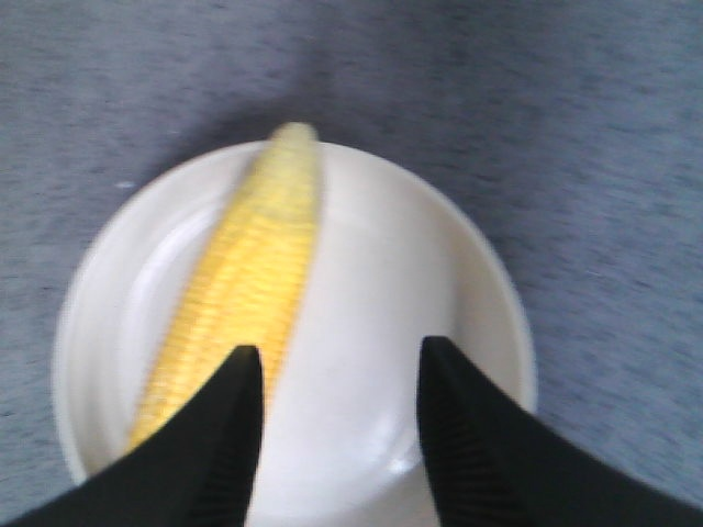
the spot at pixel (149, 313) depth from viewpoint - 23.4 centimetres
which nearer the spot at pixel (606, 153) vs the spot at pixel (38, 309) - the spot at pixel (606, 153)
the spot at pixel (334, 397)–the spot at pixel (149, 313) distance - 8.7 centimetres
the spot at pixel (305, 293) depth value - 22.4 centimetres
